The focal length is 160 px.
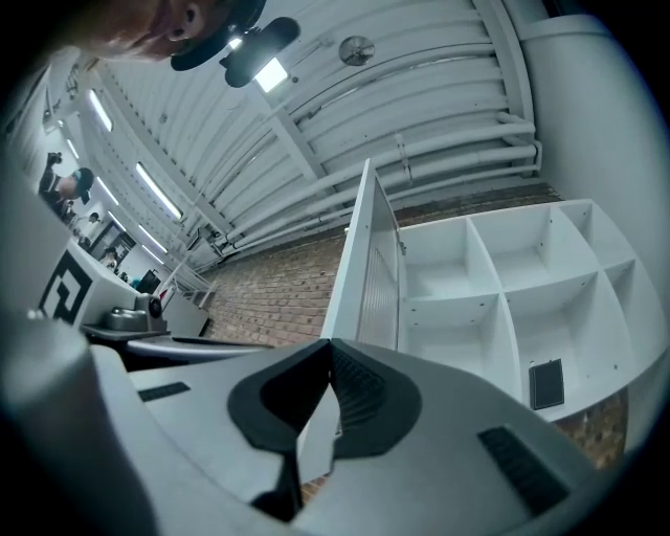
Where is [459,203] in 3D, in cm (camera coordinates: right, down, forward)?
(89.9, -43.4, 92.2)

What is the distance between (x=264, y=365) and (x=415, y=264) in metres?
0.784

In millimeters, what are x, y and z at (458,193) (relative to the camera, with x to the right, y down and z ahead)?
(947, -541, 966)

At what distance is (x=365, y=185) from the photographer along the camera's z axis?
1.027 feet

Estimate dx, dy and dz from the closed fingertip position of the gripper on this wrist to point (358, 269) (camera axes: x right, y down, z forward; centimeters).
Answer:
(3.7, -4.6, 8.7)

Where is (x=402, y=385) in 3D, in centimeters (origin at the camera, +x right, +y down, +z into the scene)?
(2.9, 5.2, 5.4)

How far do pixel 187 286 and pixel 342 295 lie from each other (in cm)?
377.8

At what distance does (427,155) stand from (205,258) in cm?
411.7

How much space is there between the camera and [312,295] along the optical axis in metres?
1.055

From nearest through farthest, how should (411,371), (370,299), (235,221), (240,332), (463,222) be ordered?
1. (411,371)
2. (370,299)
3. (463,222)
4. (240,332)
5. (235,221)

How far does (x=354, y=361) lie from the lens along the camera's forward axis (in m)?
0.082

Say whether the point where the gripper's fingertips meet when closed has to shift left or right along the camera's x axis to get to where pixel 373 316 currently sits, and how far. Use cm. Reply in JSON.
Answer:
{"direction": "right", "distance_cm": 6.3}

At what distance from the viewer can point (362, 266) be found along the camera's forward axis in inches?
8.10

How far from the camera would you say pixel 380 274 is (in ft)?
0.899

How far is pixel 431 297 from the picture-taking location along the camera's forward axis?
372 mm

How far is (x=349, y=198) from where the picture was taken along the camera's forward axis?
1.198m

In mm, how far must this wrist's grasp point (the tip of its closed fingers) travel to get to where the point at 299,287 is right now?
1107

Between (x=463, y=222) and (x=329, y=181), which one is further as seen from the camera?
(x=329, y=181)

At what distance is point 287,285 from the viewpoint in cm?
127.5

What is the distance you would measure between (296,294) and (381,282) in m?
0.953

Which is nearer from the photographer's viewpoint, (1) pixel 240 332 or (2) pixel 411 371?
(2) pixel 411 371

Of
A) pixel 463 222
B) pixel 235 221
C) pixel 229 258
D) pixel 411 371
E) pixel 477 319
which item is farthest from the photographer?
pixel 229 258

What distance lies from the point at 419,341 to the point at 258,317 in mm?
1165

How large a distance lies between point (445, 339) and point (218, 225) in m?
3.052

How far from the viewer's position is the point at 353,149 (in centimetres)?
122.6

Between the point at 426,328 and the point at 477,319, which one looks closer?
the point at 477,319

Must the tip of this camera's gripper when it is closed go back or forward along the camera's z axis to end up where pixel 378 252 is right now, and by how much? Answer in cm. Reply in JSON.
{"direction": "forward", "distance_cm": 17.6}
